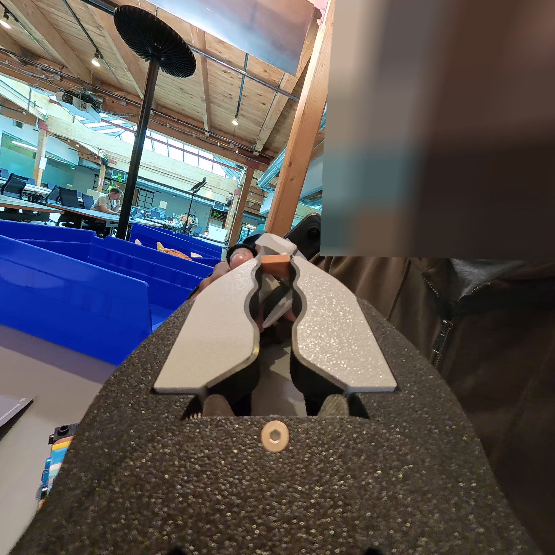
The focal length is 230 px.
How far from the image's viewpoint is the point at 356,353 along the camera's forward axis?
0.072 m

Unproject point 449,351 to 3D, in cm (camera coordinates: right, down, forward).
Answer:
(16.6, 7.1, 22.5)

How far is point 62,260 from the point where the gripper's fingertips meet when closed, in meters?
0.236

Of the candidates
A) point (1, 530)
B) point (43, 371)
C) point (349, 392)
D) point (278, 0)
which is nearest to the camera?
point (349, 392)

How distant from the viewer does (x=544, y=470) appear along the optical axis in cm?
15.3

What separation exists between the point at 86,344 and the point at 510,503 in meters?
0.391

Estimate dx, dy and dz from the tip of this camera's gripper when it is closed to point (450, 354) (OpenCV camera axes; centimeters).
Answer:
(16.6, 8.3, 7.9)

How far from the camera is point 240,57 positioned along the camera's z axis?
3.318m

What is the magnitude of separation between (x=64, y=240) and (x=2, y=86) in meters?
7.772

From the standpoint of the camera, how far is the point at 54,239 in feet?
1.273

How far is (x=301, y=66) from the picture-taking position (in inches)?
109.04

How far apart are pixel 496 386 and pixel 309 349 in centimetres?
21.1

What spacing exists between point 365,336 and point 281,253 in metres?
0.094

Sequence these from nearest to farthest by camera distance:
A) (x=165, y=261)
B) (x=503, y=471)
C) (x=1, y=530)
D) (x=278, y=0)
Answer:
(x=1, y=530) < (x=503, y=471) < (x=165, y=261) < (x=278, y=0)

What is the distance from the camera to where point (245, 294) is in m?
0.097

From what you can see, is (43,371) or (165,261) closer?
(43,371)

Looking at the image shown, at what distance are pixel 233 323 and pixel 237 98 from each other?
214.23 inches

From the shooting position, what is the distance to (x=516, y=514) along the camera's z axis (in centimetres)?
16.0

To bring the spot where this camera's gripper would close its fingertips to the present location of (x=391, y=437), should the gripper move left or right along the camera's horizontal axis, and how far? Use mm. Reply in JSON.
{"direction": "right", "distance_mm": 25}

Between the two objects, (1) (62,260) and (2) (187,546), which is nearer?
(2) (187,546)

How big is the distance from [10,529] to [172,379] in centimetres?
14.9

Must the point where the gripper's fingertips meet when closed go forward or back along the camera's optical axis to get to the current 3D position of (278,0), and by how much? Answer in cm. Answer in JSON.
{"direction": "forward", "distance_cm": 162.9}

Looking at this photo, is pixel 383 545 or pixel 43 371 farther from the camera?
pixel 43 371

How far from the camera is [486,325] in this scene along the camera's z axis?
20.9cm

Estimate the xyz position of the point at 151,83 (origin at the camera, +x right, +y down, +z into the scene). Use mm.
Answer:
(-716, -1100, 1324)

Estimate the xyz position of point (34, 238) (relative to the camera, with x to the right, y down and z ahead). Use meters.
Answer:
(-0.374, -0.059, 0.359)

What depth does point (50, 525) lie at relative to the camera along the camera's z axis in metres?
0.041
